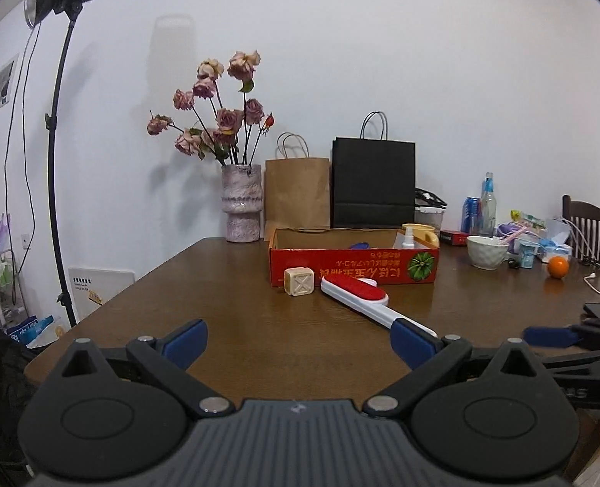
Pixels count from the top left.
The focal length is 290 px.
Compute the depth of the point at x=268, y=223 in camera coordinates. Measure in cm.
91.9

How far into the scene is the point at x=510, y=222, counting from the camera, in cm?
92.0

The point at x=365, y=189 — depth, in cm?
83.1

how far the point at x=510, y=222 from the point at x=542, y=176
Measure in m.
0.294

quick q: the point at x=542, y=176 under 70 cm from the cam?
Nope.

